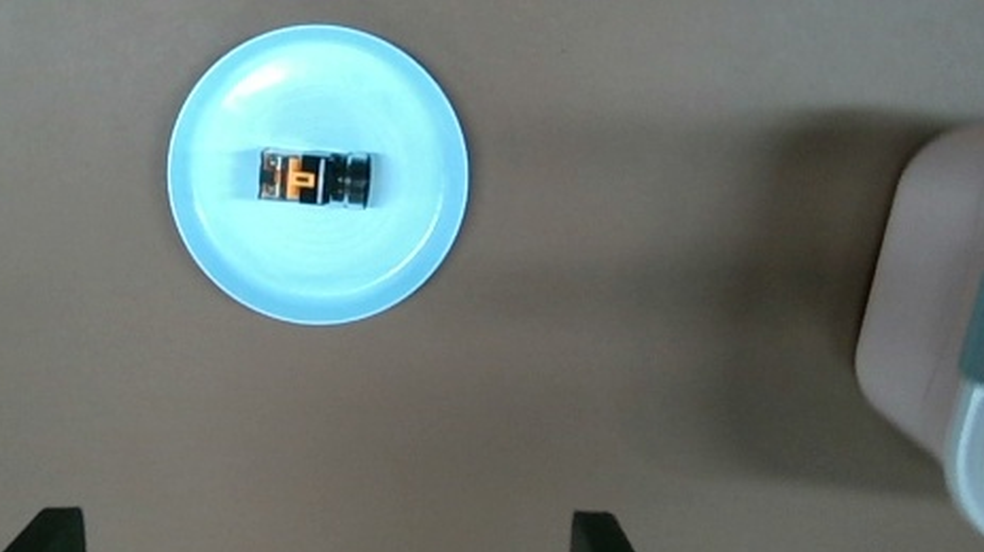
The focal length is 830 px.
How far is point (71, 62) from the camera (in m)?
0.512
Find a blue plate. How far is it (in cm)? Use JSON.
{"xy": [300, 88], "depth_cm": 50.8}
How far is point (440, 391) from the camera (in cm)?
55.5
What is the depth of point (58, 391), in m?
0.554
